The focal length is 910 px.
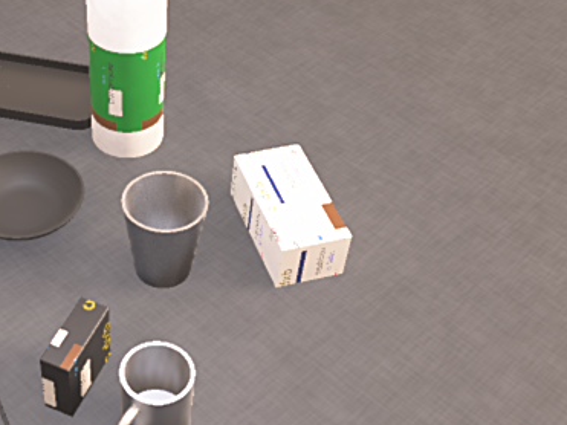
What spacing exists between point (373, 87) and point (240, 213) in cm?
30.9

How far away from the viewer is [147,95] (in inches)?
41.19

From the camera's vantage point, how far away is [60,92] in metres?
1.170

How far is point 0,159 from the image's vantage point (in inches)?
40.65

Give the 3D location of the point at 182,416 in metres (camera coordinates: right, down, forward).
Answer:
(-0.090, 0.182, 0.809)

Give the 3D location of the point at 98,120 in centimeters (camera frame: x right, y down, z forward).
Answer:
(-22.1, -11.1, 107.5)

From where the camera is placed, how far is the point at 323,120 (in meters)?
1.193

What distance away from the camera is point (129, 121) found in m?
1.061

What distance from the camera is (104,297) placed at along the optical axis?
946mm

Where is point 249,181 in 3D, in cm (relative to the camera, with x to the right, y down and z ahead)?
(-3.8, -3.5, 100.9)

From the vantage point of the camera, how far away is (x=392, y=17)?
1377mm

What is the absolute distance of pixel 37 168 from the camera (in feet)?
3.431

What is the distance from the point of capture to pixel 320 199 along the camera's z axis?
1.001m
